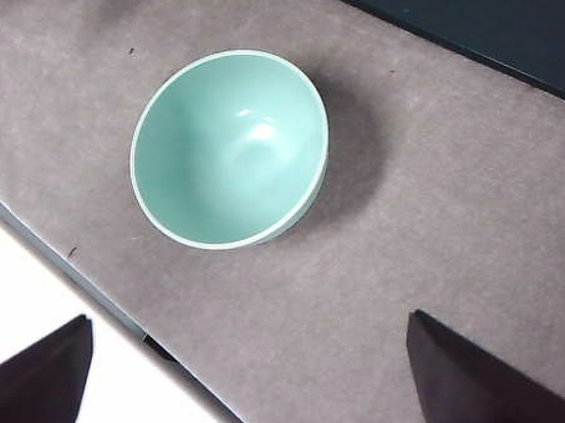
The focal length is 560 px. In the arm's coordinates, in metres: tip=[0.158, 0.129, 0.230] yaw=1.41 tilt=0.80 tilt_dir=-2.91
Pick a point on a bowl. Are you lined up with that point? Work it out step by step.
Bowl: pixel (232, 149)
Spot straight below the gripper: (388, 376)
Offset right in the image ~ -0.088 m
Offset up in the image ~ 0.142 m
Image right, in the arm's axes = (cos(yaw), sin(yaw)) = (cos(1.41), sin(1.41)) = (0.160, 0.987)
Image up, in the arm's axes = (-sin(yaw), cos(yaw)) = (-0.987, 0.160)
Move = offset right * image right + offset up * image up = -0.088 * (0.160, 0.987) + 0.142 * (-0.987, 0.160) = (-0.154, -0.064) m
Target = tip + move = (0.158, 0.129) + (-0.154, -0.064) = (0.004, 0.065) m
Distance to move = sqrt((-0.154)**2 + (-0.064)**2) = 0.167 m
Lined up (within 0.02 m)? 0.167 >= 0.02, so no
